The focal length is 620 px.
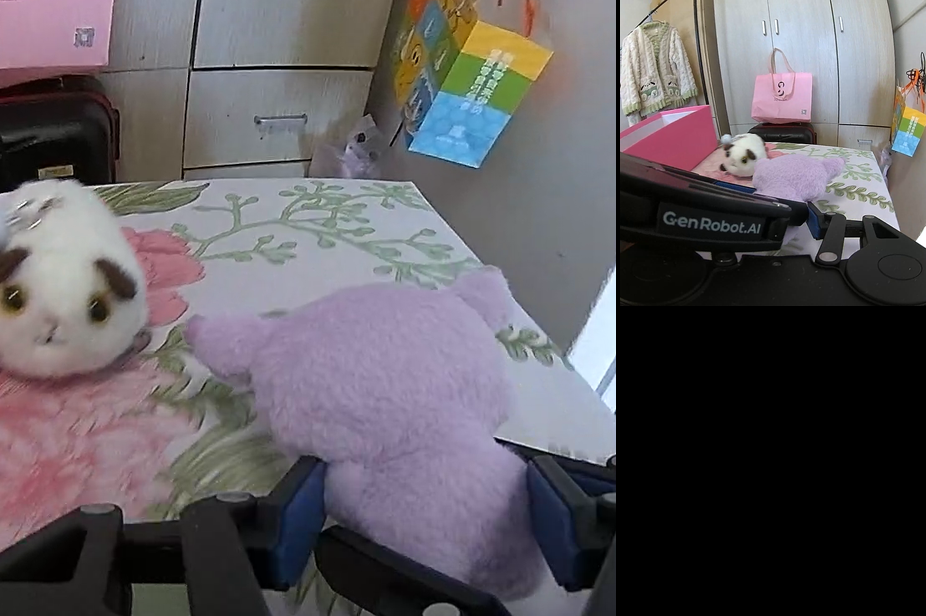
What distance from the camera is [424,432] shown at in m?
0.14

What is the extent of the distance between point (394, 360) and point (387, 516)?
40 millimetres

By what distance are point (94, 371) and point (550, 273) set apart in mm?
611

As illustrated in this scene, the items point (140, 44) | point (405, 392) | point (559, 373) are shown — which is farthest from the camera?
point (140, 44)

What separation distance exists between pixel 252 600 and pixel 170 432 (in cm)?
16.6

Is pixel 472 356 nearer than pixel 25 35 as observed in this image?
Yes

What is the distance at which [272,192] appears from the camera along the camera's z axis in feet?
1.28

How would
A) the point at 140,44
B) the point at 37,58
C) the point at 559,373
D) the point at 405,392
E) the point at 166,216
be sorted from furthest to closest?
1. the point at 140,44
2. the point at 37,58
3. the point at 166,216
4. the point at 559,373
5. the point at 405,392

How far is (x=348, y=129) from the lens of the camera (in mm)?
1168

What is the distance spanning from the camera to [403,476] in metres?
0.14

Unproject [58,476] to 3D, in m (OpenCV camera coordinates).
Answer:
(-0.092, 0.059, 0.208)

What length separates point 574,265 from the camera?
682 millimetres

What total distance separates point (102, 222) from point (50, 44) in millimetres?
621

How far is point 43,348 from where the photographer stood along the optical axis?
21.4 cm

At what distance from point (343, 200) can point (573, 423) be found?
0.21m

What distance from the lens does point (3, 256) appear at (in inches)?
8.09

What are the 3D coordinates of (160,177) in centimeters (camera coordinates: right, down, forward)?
(-26.8, -23.0, 107.8)

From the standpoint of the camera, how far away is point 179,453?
22.5cm

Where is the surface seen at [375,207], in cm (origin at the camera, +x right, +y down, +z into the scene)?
(4.2, -6.5, 39.8)

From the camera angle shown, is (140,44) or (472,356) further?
(140,44)

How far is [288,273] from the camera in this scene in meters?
0.32

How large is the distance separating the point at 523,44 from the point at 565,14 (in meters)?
0.08

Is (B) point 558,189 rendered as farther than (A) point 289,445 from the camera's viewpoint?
Yes
